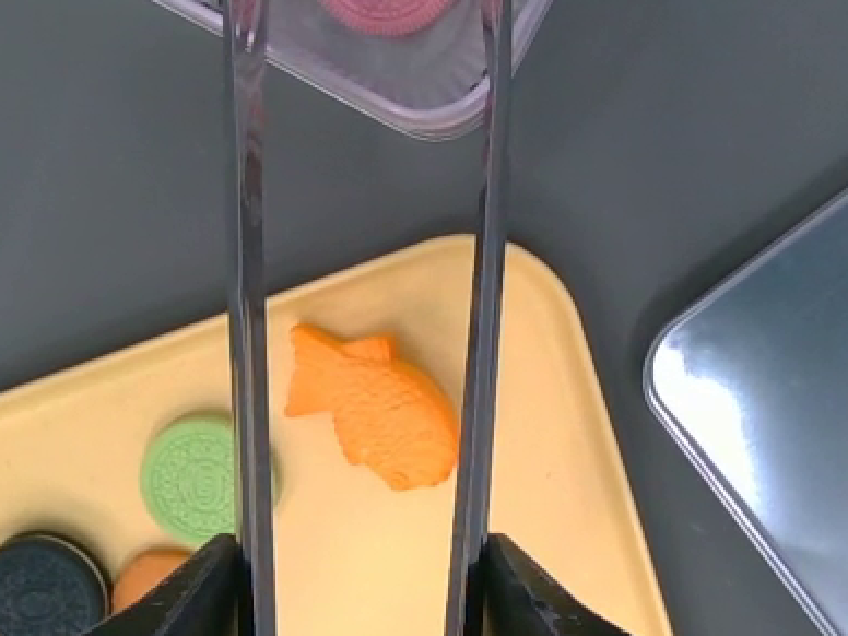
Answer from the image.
Prompt: If the gripper must move away from the black disc, should it shift left or right in this view?
Response: right

Prompt: With the camera's rightward direction counted as positive, is the sideways correction the gripper needs to line up with the black disc positive or negative?
Response: negative

